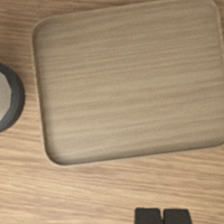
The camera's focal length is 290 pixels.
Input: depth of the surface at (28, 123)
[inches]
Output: 14.2 inches
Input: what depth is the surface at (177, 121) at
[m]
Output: 0.334 meters
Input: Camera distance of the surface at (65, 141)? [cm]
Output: 35.1 centimeters
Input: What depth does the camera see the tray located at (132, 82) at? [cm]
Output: 34.4 centimeters
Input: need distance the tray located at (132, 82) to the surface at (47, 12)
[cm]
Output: 13.6 centimeters
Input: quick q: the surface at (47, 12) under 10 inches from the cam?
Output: Nope
